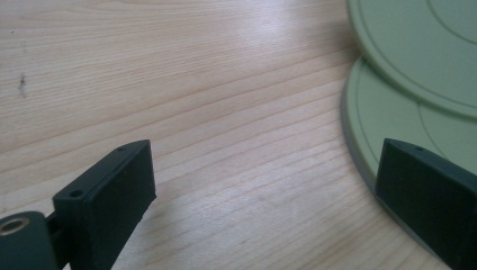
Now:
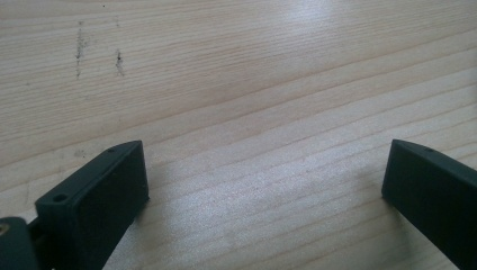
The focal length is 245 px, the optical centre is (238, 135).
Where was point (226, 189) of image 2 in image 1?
hidden
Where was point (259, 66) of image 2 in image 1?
[156, 86]
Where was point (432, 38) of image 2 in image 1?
[307, 58]
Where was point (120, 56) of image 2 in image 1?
[24, 80]
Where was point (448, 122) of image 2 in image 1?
[311, 126]
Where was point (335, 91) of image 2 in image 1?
[221, 105]
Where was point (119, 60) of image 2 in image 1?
[22, 83]
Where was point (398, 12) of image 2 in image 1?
[283, 37]
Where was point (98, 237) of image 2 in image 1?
on the gripper
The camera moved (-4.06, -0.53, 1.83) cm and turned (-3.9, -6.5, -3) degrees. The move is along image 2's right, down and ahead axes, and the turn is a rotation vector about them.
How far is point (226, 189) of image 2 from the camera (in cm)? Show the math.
Same point in image 1: hidden, so can't triangulate
Estimated depth ≈ 9.9 cm
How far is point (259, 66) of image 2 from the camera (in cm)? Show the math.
Same point in image 1: (156, 86)
Lens distortion: small
With the camera's turn undone = (156, 86) rotated by (3.9, 6.5, 3) degrees = (188, 67)
Parallax in x = 188 − 259 = -71 px
Pixels from centre = 188 − 238 = -50 px
Depth = (focal length × move right − pixels from centre × move ahead) / parallax = (245 × (-4.06) − (-50) × 1.83) / (-71) = (-994.7 − (-91.5)) / (-71) = -903.2 / (-71) = 12.7 cm
